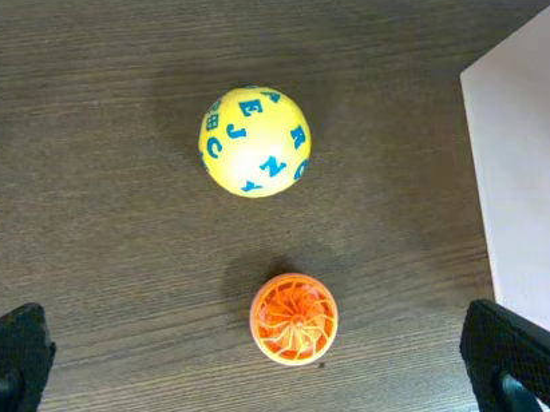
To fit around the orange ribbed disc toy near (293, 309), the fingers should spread 2.0 inches.
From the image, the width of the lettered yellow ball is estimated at 2.4 inches.
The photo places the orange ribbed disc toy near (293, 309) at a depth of 9.9 inches.
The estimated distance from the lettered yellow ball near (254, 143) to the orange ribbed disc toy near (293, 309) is 3.9 inches.
